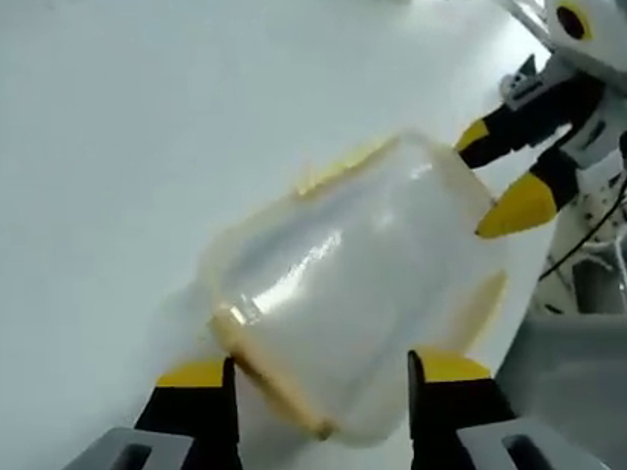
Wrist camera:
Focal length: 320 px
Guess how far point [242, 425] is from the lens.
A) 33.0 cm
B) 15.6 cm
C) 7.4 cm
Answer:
B
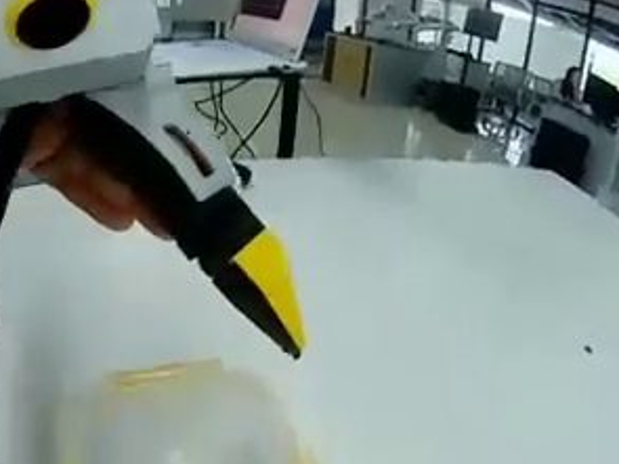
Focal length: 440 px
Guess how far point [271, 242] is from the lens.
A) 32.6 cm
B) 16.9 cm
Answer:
B
